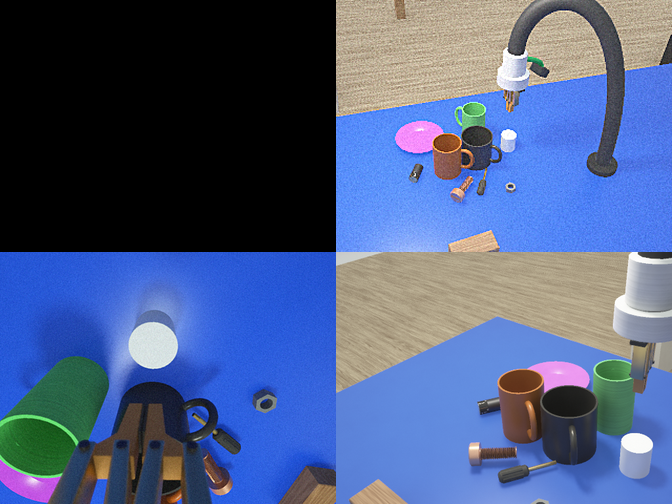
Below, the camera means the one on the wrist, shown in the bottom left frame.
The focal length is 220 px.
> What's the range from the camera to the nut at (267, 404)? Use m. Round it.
Somewhere near 0.30 metres.
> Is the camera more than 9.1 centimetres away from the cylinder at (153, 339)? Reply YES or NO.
YES
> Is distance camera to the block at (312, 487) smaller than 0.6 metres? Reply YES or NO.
YES
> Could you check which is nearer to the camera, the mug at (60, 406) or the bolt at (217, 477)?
That's the mug.
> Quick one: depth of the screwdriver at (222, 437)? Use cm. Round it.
Approximately 31 centimetres.
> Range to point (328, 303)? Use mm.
It's about 242 millimetres away.
